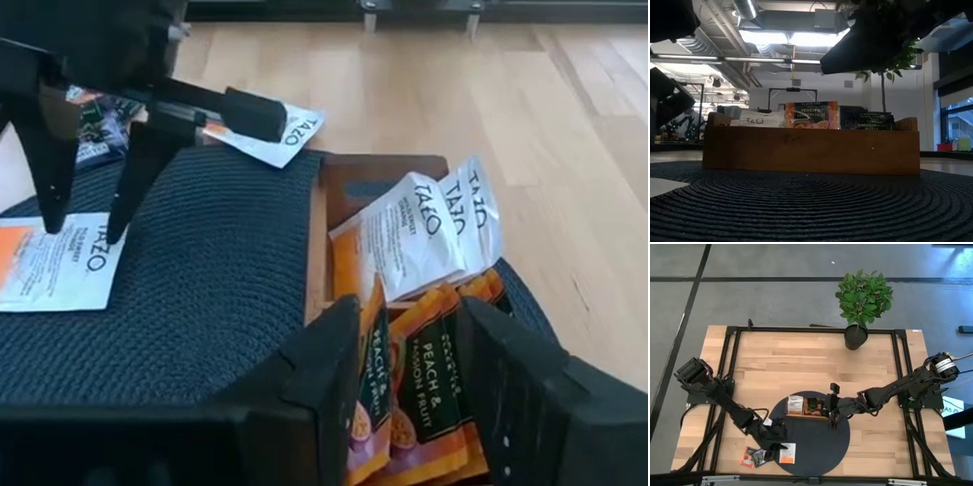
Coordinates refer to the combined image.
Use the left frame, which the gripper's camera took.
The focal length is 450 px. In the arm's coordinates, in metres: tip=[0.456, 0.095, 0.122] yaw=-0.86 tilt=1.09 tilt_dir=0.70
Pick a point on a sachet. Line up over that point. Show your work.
Sachet: at (45, 264)
Going straight down, the gripper lands at: (395, 440)
Gap right in the image ≈ -0.202 m
Gap up in the image ≈ 0.109 m
Image right, in the arm's axes = (cos(yaw), sin(yaw)) = (cos(-0.86), sin(-0.86)) = (0.652, -0.758)
Image up, in the arm's axes = (-sin(yaw), cos(yaw)) = (0.758, 0.652)
Move = gap right · image right + gap up · image up = -0.202 · (0.652, -0.758) + 0.109 · (0.758, 0.652) = (-0.049, 0.224) m
New position = tip + move = (0.456, 0.095) + (-0.049, 0.224) = (0.407, 0.319) m
Length of the move = √((-0.049)² + 0.224²) = 0.229 m
Lined up before the move (within 0.02 m)? 0.229 ≥ 0.02, so no
